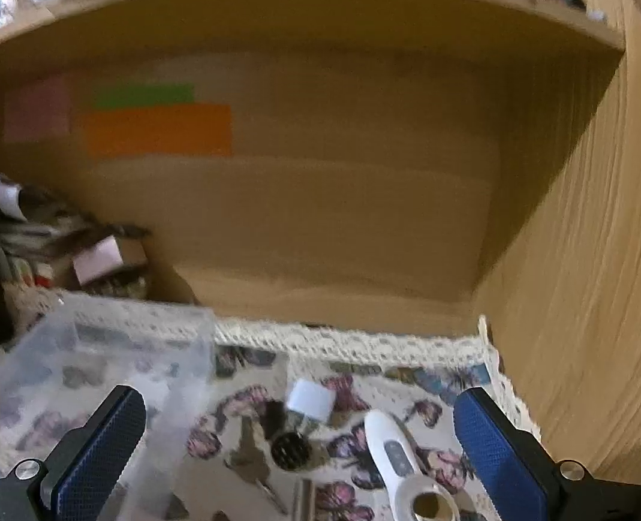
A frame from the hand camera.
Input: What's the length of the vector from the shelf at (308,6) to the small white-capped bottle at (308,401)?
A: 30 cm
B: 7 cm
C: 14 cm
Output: A: 30 cm
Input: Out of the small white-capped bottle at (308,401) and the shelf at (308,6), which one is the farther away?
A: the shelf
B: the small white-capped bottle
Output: B: the small white-capped bottle
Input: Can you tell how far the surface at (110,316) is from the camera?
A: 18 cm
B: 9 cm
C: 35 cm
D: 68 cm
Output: C: 35 cm
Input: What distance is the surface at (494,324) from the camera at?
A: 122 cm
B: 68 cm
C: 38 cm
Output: C: 38 cm
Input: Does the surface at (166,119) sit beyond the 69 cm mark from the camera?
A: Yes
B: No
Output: B: No
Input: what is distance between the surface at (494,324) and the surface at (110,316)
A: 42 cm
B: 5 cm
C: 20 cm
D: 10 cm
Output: A: 42 cm
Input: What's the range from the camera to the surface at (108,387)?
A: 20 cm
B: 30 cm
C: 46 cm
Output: B: 30 cm
